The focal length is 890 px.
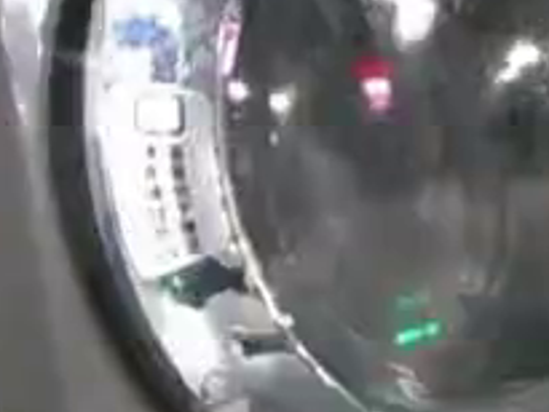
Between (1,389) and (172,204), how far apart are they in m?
0.132

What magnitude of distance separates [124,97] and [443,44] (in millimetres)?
225

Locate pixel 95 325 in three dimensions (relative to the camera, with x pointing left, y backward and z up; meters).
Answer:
(0.091, -0.507, -0.064)

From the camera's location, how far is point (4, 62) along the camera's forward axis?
1.635ft

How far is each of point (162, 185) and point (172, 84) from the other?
5.4 centimetres

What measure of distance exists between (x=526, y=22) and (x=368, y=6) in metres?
0.115

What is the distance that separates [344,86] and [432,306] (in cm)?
15.8

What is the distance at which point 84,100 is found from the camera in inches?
19.71

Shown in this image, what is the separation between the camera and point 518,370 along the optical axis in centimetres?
59.5

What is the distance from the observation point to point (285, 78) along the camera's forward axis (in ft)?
1.907

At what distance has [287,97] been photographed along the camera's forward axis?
0.583 m

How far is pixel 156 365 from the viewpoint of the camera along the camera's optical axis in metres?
0.504

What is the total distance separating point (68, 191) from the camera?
1.650 feet

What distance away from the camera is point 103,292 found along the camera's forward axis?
19.90 inches

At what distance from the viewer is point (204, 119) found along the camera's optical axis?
1.631ft

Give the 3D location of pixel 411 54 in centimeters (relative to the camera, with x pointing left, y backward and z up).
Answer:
(-9.3, -60.2, 10.3)

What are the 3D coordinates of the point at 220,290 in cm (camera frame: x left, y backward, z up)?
(2.6, -50.1, -4.6)
